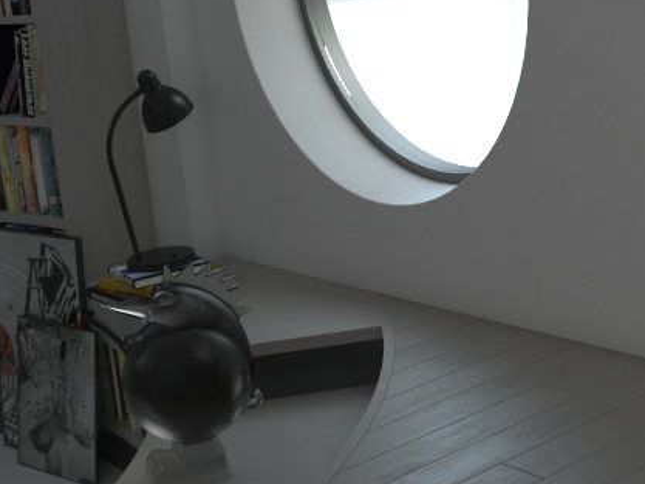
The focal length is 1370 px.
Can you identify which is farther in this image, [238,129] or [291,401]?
[238,129]

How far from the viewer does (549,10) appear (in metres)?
3.49

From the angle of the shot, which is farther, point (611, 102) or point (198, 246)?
point (198, 246)

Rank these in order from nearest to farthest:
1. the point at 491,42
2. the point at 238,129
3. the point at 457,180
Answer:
the point at 457,180, the point at 238,129, the point at 491,42

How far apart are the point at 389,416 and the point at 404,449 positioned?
21 cm

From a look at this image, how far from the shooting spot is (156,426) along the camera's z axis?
351cm

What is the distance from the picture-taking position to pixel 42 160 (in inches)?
206

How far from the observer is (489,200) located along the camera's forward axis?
388 cm

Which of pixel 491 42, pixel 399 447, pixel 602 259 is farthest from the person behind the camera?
pixel 491 42

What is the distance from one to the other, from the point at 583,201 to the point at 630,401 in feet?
1.86

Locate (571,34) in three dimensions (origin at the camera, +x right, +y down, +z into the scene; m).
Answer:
(0.64, -0.53, 3.45)

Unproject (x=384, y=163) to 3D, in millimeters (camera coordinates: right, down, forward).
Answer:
(208, -264, 4613)

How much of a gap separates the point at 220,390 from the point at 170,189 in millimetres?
1756

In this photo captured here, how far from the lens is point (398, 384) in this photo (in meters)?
3.60

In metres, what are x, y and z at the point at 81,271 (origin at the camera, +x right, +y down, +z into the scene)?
(-0.86, 0.10, 5.05)

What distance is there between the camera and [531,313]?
3.85 m

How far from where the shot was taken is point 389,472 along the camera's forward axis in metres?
3.08

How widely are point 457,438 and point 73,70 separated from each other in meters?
2.42

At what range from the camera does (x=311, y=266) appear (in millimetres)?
4714

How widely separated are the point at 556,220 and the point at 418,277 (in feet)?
2.21

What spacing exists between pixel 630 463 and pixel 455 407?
1.84ft

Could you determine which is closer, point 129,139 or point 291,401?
point 291,401

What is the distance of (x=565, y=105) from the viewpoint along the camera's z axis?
354cm
